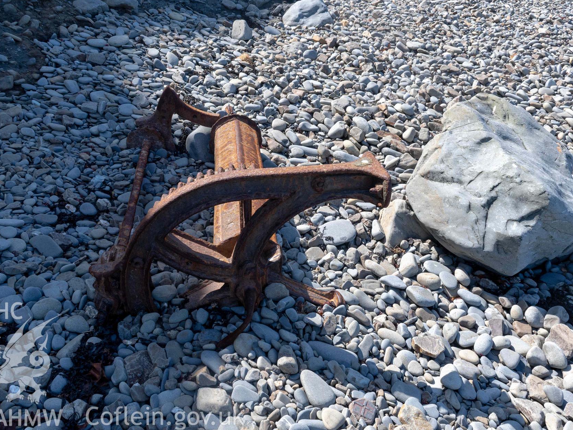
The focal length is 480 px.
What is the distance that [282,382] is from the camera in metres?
2.60

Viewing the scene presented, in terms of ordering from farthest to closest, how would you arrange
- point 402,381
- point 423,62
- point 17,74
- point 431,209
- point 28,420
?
point 423,62 → point 17,74 → point 431,209 → point 402,381 → point 28,420

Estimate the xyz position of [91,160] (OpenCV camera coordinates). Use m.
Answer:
(-1.65, -0.46, 4.11)

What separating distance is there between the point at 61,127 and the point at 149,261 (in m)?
2.30

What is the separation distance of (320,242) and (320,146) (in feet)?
4.12

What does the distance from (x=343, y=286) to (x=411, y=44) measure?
4.65 metres

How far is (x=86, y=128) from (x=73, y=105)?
1.24 ft

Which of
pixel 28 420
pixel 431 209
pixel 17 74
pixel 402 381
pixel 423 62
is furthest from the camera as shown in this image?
pixel 423 62

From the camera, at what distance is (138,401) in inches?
97.4

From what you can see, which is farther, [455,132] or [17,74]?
[17,74]

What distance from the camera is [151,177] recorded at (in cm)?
405

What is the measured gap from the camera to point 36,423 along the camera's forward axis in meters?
2.34

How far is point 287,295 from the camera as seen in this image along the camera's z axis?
301 centimetres

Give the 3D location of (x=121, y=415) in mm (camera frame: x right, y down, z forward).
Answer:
(-813, 990, 2393)

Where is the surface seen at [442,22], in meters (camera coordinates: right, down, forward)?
(2.44, -3.00, 7.51)

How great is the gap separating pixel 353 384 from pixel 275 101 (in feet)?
11.0

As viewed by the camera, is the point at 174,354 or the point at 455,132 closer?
the point at 174,354

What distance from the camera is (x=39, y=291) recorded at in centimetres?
294

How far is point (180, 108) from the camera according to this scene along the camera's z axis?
427 cm

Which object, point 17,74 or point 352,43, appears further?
point 352,43

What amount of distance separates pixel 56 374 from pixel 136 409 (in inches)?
19.4

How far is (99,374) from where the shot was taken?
2.55 meters

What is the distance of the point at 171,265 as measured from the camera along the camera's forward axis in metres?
2.71
